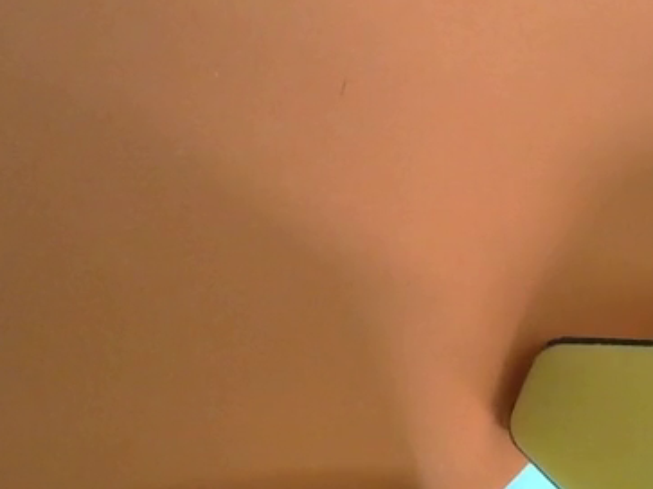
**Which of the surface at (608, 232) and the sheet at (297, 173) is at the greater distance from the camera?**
surface at (608, 232)

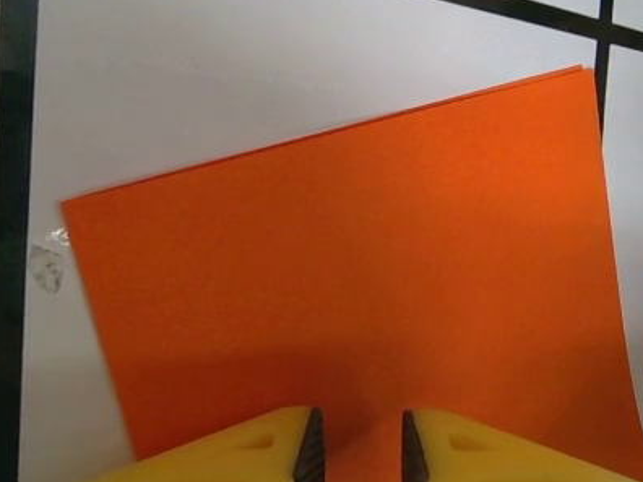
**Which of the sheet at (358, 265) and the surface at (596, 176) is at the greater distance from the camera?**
surface at (596, 176)

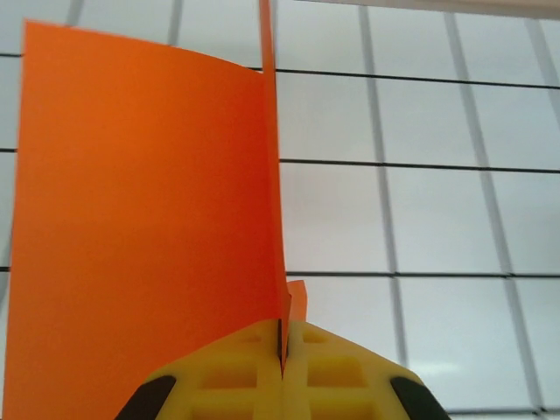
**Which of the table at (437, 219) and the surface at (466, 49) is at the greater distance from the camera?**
surface at (466, 49)

